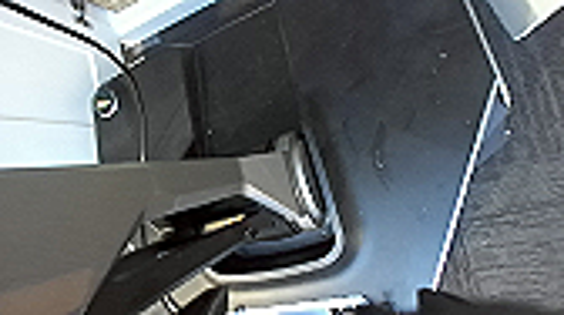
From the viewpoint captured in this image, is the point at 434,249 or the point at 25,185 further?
the point at 434,249

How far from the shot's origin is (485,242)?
0.606 meters

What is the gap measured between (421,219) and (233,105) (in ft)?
1.104

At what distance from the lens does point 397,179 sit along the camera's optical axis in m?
0.374

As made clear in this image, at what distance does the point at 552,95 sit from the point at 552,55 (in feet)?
0.252

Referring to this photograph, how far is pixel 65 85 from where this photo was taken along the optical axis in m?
0.652

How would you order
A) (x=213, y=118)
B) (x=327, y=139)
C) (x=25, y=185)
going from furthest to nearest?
1. (x=213, y=118)
2. (x=327, y=139)
3. (x=25, y=185)

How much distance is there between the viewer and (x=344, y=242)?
0.370 m

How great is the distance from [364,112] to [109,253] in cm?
34.9

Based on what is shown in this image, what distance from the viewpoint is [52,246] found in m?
0.109

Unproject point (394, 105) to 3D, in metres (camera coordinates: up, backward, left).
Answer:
(0.072, -0.383, -0.158)

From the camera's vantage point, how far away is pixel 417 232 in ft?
1.181

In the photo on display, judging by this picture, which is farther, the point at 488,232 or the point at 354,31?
the point at 488,232

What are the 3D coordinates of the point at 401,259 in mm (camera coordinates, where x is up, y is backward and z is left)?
(-124, -364, -158)

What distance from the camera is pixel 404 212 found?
0.368 metres

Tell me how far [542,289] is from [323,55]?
63.4 centimetres

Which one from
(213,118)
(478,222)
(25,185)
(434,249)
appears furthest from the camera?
(478,222)

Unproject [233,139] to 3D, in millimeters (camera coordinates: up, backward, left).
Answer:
(36, -494, 68)

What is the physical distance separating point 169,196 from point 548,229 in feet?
2.382

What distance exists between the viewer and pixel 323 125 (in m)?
0.415

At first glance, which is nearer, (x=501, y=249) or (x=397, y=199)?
(x=397, y=199)

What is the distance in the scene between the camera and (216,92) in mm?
528

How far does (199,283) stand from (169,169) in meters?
0.339
